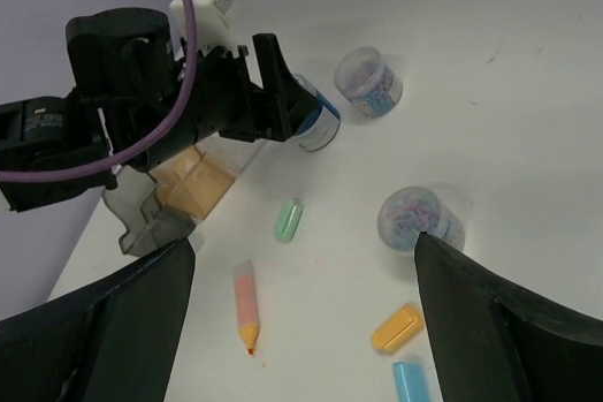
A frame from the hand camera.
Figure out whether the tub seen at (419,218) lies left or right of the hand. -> right
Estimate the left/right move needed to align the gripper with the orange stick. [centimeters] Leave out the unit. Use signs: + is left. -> 7.3
